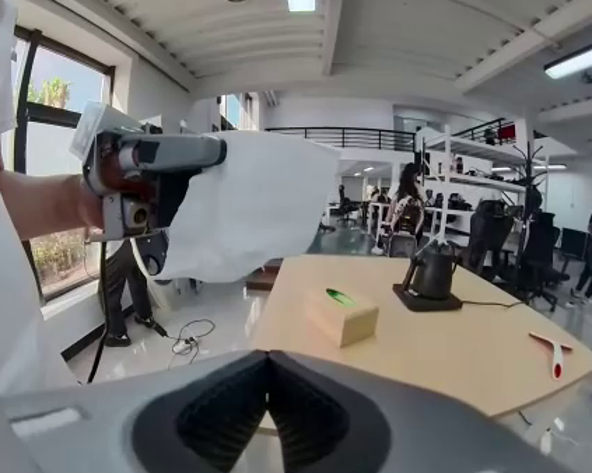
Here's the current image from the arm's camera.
depth reading for the point at column 409, row 84 = 2.38 meters
range to the point at column 399, row 93 = 2.42 meters
distance from camera to the point at column 172, row 109 = 2.19 meters
depth of the point at column 405, row 249 = 2.41 meters
